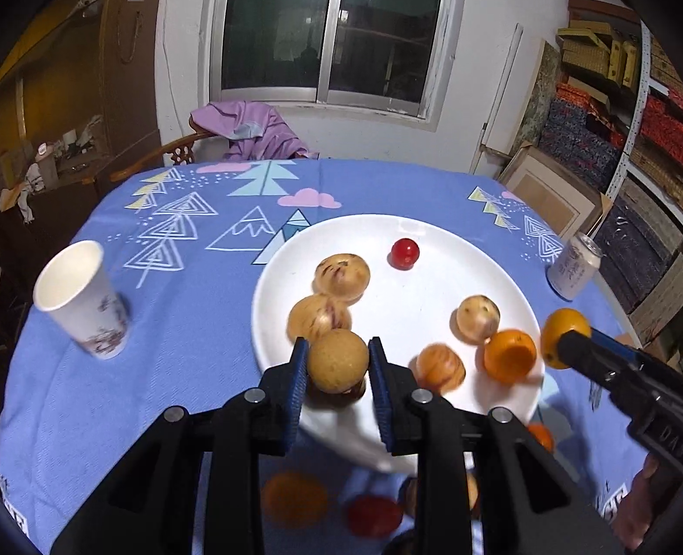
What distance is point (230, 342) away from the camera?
0.647 ft

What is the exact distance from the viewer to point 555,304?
28.7 centimetres

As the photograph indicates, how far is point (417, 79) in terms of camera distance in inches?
42.12

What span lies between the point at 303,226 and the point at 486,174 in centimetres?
147.5

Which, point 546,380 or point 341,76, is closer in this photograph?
point 546,380

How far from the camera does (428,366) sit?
16.4 cm

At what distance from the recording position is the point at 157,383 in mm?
158

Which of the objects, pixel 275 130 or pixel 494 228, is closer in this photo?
pixel 494 228

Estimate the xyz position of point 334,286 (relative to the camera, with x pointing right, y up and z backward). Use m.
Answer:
(-0.006, -0.007, -0.211)

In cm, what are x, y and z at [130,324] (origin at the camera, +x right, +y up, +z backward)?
(-19.4, -4.2, -18.8)

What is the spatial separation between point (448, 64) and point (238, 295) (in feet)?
4.70

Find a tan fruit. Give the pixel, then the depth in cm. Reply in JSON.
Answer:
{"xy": [337, 361], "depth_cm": 10.3}

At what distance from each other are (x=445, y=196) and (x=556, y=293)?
0.26 meters

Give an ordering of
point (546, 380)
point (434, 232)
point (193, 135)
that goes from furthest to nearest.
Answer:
point (193, 135) > point (434, 232) > point (546, 380)

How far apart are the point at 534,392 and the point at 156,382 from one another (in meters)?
0.29

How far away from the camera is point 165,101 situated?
837 mm

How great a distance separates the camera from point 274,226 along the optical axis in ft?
1.02

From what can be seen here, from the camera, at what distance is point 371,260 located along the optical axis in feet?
0.91
